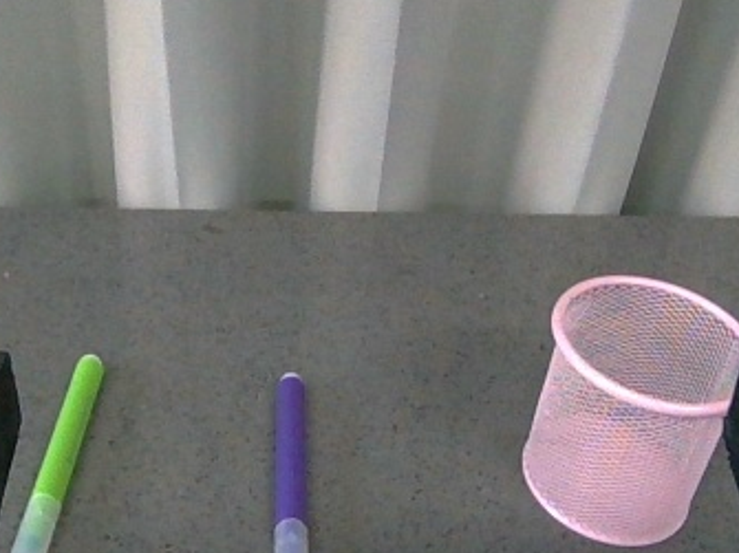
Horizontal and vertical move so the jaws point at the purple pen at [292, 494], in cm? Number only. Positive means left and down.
(0.5, 26.0)

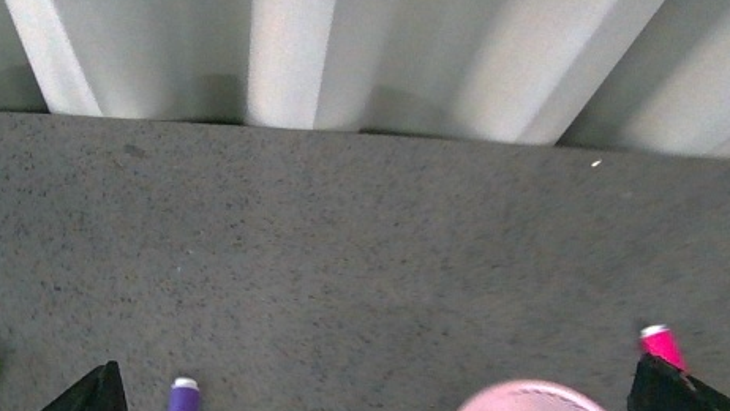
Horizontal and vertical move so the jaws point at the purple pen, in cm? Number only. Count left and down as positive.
(7.9, 17.2)

